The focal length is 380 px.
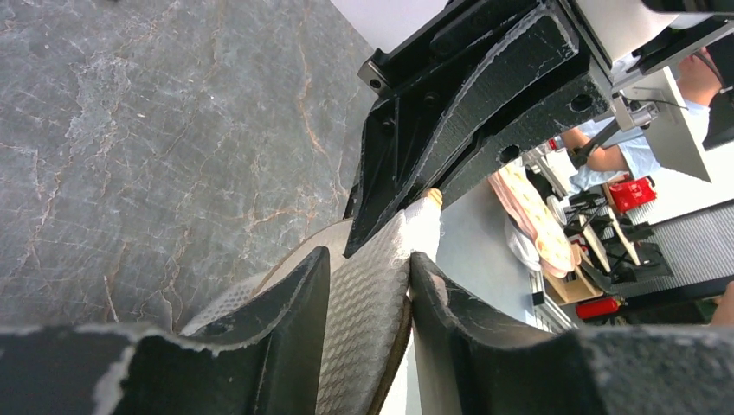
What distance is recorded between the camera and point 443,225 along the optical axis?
633 millimetres

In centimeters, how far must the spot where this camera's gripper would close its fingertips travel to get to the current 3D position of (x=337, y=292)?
2.0

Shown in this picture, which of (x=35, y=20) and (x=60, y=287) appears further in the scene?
(x=35, y=20)

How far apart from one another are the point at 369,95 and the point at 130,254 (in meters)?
0.46

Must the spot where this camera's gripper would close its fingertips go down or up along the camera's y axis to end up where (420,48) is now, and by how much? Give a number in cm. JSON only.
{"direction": "up", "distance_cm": 9.3}

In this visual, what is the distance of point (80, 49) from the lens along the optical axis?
0.30 meters

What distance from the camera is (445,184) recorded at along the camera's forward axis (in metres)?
0.16

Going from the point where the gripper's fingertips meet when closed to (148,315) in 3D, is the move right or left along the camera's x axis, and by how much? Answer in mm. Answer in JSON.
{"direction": "left", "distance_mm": 155}

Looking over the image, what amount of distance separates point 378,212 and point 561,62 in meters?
0.09

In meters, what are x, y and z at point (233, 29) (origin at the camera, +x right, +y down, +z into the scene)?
(-0.167, -0.213, 0.443)

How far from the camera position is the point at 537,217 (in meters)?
0.81

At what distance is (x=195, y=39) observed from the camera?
0.39 meters

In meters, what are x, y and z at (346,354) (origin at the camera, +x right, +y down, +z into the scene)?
(-0.009, 0.050, 0.127)

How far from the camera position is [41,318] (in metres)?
0.22

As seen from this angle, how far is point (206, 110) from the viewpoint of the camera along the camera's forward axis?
0.37 m

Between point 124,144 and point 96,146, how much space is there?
0.063 ft

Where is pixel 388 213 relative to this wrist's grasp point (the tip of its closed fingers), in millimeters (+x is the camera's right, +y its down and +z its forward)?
(8, -17, 10)

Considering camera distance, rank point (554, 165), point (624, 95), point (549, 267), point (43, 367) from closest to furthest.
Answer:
point (43, 367) → point (549, 267) → point (624, 95) → point (554, 165)

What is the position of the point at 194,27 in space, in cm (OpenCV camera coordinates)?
(-19.2, -19.5, 39.8)

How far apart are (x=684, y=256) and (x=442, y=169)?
4312 millimetres

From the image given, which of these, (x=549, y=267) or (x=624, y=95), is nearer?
(x=549, y=267)

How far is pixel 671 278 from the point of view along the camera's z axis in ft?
11.16

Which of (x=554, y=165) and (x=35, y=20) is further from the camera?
(x=554, y=165)

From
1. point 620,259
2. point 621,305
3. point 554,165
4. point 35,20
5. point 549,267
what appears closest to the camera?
point 35,20

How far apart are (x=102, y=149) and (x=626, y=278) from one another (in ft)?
12.96

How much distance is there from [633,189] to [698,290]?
4.154ft

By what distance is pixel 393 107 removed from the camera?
0.599ft
